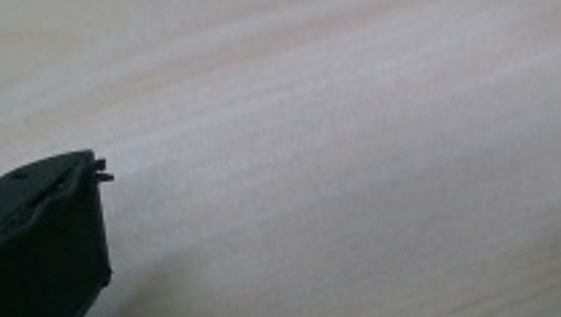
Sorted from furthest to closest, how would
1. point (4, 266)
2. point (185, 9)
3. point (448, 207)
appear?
1. point (185, 9)
2. point (448, 207)
3. point (4, 266)

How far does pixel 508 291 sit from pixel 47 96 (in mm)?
99

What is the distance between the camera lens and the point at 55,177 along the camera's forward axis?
0.081 metres

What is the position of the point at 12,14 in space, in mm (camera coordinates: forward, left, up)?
(138, 60, 33)

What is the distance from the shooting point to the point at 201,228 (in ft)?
0.366

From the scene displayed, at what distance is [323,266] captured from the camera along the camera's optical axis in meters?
0.106

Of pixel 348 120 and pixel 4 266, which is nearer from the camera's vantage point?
pixel 4 266

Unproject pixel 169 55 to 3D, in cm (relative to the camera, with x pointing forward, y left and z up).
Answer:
(12.8, 2.3, 2.2)

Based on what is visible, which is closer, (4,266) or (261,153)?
(4,266)

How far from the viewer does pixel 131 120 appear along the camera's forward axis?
0.404 ft

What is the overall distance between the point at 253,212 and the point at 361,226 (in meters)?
0.020

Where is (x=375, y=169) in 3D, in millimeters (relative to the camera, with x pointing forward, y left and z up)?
(113, -19, -2)

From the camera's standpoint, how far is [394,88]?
12.0cm

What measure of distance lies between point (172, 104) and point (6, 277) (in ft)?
0.199

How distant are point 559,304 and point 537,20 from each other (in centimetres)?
6.3

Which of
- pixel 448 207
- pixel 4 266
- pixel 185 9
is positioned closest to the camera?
pixel 4 266

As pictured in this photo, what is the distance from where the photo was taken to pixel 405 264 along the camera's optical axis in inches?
4.17

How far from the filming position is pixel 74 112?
0.410 ft

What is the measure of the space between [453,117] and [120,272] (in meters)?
0.070

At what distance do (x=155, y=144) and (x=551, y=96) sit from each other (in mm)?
82

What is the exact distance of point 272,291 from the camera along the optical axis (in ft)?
0.347

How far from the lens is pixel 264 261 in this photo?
0.352 ft

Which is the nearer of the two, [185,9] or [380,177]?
[380,177]
